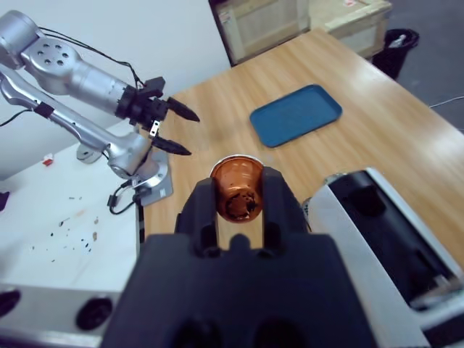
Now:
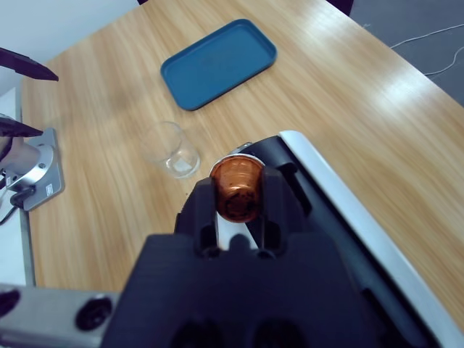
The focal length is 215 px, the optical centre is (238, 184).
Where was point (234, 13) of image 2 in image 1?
[307, 79]
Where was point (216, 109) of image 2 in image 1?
[291, 148]
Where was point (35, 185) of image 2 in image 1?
[151, 188]
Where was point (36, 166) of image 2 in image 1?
[156, 175]
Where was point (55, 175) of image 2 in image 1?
[167, 182]
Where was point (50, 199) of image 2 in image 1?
[161, 200]
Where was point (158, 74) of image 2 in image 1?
[247, 119]
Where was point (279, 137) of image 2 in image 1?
[365, 171]
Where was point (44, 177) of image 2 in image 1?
[160, 183]
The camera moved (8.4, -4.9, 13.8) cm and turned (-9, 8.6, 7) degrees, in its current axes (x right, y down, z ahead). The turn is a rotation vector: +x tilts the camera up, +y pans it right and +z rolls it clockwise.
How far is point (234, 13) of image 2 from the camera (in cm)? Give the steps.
Same point in image 1: (307, 79)
Lens distortion: small
Without the rotation = (307, 79) rotated by (9, -8.6, -7) degrees = (262, 31)
Disparity in x = 262 - 234 = 28 px
Pixels from centre = 262 - 238 = 24 px
Depth = (focal length * move right - pixels from centre * move ahead) / disparity = (215 * 8.4 - 24 * 13.8) / 28 = (1806 - 331.2) / 28 = 1474.8 / 28 = 52.7 cm
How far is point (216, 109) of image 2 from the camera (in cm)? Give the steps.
Same point in image 1: (291, 148)
Lens distortion: small
Without the rotation = (291, 148) rotated by (9, -8.6, -7) degrees = (252, 109)
Disparity in x = 252 - 216 = 36 px
Pixels from centre = 252 - 238 = 14 px
Depth = (focal length * move right - pixels from centre * move ahead) / disparity = (215 * 8.4 - 14 * 13.8) / 36 = (1806 - 193.2) / 36 = 1612.8 / 36 = 44.8 cm
